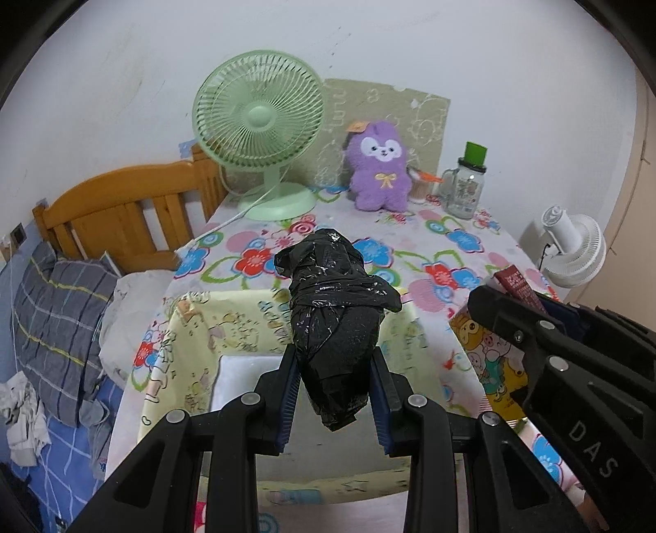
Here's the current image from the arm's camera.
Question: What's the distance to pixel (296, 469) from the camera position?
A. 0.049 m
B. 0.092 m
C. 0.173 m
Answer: C. 0.173 m

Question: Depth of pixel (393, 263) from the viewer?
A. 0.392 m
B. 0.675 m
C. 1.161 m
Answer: A. 0.392 m

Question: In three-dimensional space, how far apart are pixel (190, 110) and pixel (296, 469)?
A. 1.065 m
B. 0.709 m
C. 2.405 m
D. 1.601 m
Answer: B. 0.709 m

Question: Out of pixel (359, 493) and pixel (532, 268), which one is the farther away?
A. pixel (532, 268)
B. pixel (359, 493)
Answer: A. pixel (532, 268)

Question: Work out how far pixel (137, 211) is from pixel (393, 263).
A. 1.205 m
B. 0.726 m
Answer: B. 0.726 m

